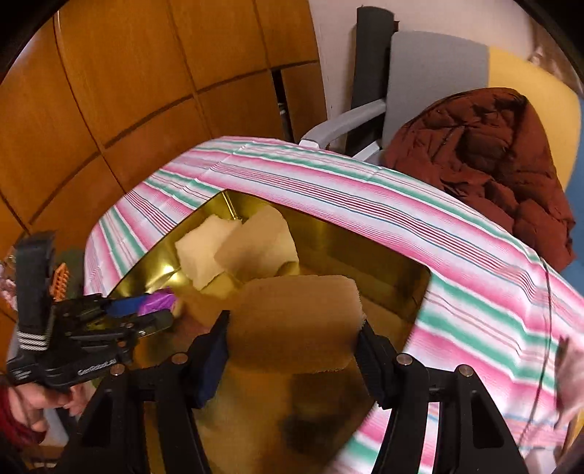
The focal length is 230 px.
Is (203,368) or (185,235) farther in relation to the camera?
(185,235)

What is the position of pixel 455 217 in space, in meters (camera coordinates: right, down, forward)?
(0.229, -0.053, 0.247)

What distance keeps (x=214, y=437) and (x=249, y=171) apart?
0.425 meters

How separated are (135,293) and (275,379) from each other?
0.668 feet

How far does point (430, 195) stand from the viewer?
28.1cm

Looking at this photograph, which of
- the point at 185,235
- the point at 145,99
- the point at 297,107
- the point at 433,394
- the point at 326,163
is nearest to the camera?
the point at 433,394

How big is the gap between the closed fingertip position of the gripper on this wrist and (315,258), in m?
0.124

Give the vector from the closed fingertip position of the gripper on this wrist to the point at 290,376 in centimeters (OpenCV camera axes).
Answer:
(-0.1, 6.9, 4.5)

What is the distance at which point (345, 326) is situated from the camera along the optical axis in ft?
0.321

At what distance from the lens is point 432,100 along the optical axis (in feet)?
1.647

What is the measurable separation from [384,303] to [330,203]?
0.535 feet

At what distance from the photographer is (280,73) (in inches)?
30.90

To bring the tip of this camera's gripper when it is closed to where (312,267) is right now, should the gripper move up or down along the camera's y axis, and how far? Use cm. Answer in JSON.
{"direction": "up", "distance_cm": 2.3}

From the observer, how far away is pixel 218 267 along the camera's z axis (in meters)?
0.245

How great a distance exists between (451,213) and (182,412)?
0.344 meters

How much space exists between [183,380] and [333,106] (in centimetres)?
142.0

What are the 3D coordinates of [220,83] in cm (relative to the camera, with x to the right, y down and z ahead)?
(-26.7, -65.5, 63.6)

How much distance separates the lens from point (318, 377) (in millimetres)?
170

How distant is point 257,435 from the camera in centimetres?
14.4

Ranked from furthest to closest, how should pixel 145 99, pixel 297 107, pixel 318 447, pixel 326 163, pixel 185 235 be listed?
pixel 297 107 → pixel 145 99 → pixel 326 163 → pixel 185 235 → pixel 318 447

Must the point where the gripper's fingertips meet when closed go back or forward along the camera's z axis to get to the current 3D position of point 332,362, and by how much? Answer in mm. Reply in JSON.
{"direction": "back", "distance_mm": 26}

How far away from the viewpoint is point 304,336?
0.098m

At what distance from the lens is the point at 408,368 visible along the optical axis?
6.5 centimetres

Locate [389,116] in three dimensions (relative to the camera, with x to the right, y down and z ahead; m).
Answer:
(0.370, -0.522, 0.663)

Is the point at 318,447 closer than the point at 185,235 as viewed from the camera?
Yes

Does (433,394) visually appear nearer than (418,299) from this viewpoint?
Yes

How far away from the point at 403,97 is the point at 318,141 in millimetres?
439
